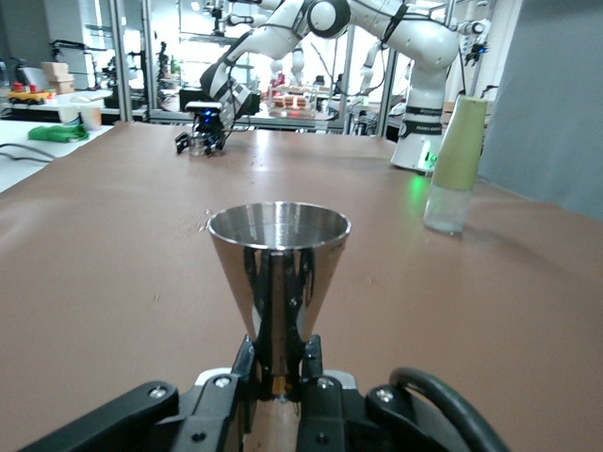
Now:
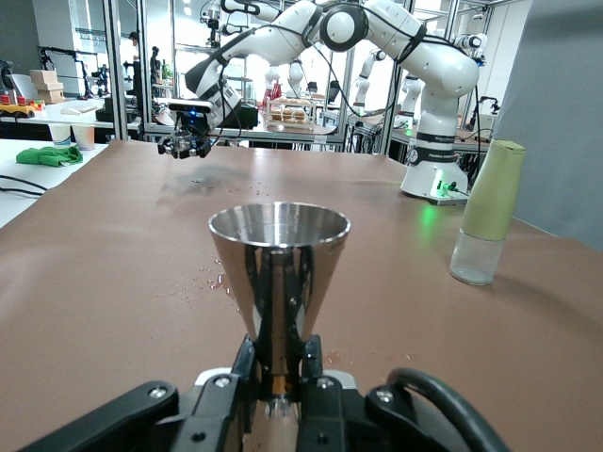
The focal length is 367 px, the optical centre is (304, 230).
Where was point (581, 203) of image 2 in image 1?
[574, 180]
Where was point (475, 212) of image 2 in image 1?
[443, 163]
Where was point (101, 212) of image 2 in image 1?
[104, 175]
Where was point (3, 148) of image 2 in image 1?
[15, 128]
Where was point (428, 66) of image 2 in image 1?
[410, 42]
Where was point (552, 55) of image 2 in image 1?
[547, 34]
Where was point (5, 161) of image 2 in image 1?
[17, 138]
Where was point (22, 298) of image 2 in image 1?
[30, 233]
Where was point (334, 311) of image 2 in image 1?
hidden
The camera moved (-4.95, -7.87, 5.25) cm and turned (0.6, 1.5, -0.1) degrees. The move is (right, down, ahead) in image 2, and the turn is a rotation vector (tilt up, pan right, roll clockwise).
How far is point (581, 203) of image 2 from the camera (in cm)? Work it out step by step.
In image 1: (574, 180)
Lens distortion: small
With the camera's turn undone = (574, 180) rotated by (-0.6, -1.5, 0.1) degrees = (559, 185)
Shift in x = 559 - 581 = -22 px
Pixels from centre = 559 - 304 = 255 px
Depth = (focal length · move right - pixels from centre · move ahead) / shift = (367 · (-4.95) - 255 · 5.25) / (-22) = (-1816.65 - 1338.75) / (-22) = -3155.4 / (-22) = 143.4 cm
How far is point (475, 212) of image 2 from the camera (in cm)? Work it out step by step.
In image 1: (443, 163)
Lens distortion: small
With the camera's turn undone = (443, 163) rotated by (-0.6, -1.5, 0.1) degrees = (432, 168)
Shift in y = 168 - 212 = -44 px
Pixels from centre = 168 - 230 = -62 px
Depth = (focal length · move down - pixels from centre · move ahead) / shift = (367 · (-7.87) - (-62) · 5.25) / (-44) = (-2888.29 - (-325.5)) / (-44) = -2562.79 / (-44) = 58.2 cm
